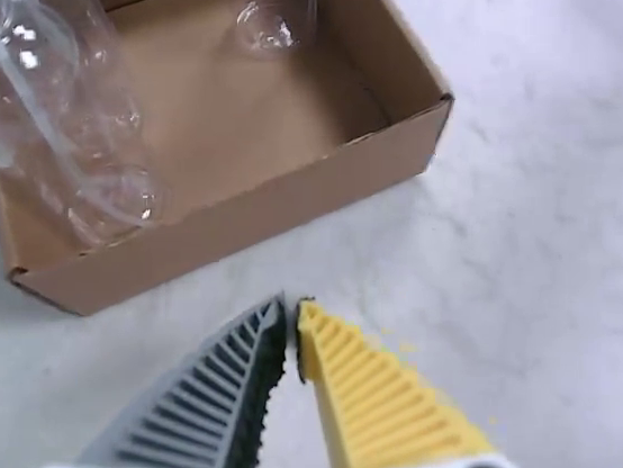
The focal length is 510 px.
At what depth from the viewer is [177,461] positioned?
0.263ft

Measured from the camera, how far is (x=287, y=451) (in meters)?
0.19

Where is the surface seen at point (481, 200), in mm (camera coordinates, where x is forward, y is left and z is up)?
(221, -75, 15)

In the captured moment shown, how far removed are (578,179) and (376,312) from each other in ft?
0.36

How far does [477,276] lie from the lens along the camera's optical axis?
0.21 meters

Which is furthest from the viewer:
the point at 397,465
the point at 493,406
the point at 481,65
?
the point at 481,65

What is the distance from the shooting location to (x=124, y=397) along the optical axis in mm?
208

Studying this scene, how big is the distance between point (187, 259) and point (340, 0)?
0.490 ft

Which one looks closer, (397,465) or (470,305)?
(397,465)

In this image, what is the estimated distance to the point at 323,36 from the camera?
11.20 inches

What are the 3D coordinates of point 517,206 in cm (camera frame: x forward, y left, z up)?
(21.9, -9.0, 1.2)

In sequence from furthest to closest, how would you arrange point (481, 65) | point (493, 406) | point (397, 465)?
point (481, 65), point (493, 406), point (397, 465)

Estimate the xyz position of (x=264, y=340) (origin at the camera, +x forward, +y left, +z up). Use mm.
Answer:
(116, 11, -24)

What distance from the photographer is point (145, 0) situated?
0.30m

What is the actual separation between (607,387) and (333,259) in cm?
11.5

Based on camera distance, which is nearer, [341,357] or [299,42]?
[341,357]

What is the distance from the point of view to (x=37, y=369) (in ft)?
0.71

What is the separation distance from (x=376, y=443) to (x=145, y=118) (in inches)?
8.98

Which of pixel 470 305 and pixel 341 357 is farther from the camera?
pixel 470 305

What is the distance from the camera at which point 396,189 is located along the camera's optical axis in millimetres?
230

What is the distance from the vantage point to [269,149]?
25.3cm

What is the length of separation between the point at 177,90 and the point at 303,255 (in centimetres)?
12.3

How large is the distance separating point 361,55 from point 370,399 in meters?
0.20
